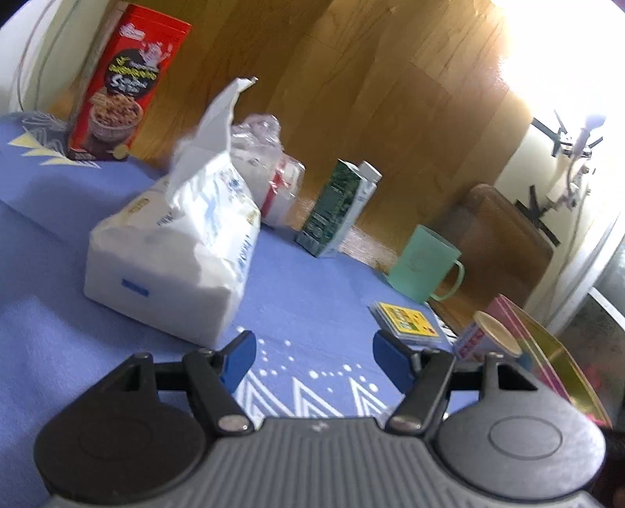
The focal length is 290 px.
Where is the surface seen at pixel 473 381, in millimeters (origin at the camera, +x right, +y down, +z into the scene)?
(53, 39, 83)

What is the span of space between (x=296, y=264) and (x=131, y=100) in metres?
0.27

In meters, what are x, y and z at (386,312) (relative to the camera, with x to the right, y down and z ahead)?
(0.067, 0.046, 0.285)

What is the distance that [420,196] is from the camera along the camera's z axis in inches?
17.64

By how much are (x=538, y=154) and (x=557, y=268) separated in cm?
33.2

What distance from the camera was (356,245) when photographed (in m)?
0.45

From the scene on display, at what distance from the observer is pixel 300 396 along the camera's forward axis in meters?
0.15

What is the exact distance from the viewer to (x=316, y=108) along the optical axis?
371 millimetres

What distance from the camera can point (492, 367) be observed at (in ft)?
0.26

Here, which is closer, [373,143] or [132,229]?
[132,229]

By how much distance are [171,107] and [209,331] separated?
14.66 inches

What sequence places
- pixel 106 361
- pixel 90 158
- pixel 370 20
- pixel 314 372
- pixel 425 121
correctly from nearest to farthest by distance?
pixel 106 361 → pixel 314 372 → pixel 90 158 → pixel 370 20 → pixel 425 121

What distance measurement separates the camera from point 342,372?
18.9 centimetres

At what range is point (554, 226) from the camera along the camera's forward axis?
1.660 feet

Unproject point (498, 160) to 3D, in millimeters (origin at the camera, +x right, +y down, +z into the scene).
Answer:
(318, -189, 419)

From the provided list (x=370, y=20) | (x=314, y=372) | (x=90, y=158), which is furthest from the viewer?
(x=370, y=20)

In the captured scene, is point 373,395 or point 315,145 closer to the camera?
point 373,395

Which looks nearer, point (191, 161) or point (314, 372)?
point (191, 161)

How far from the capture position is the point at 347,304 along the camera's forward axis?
0.28 m

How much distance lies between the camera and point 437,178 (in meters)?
0.43

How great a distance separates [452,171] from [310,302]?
34.9cm

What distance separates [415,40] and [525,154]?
0.29 meters

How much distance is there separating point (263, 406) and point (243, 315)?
67 millimetres
